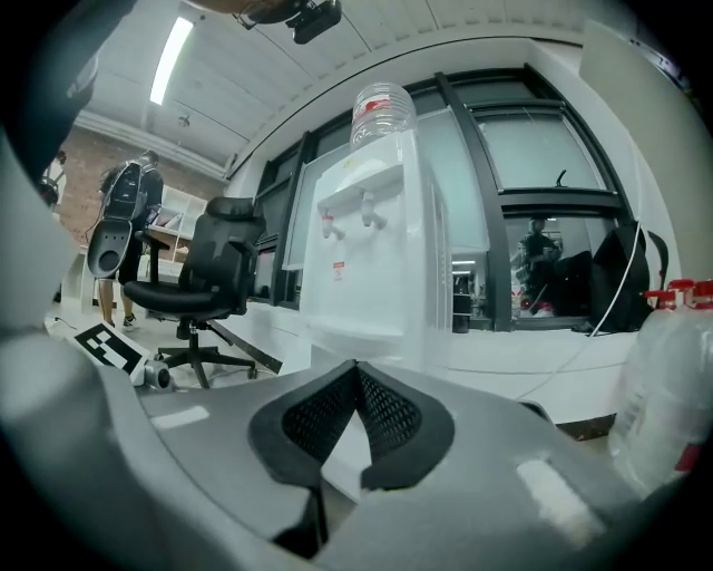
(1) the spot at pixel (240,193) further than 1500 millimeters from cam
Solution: Yes
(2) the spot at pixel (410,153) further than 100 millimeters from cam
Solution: Yes
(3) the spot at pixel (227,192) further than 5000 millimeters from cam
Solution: No
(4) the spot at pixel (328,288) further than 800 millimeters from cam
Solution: No
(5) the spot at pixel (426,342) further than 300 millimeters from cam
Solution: No
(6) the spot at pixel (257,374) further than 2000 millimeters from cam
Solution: No
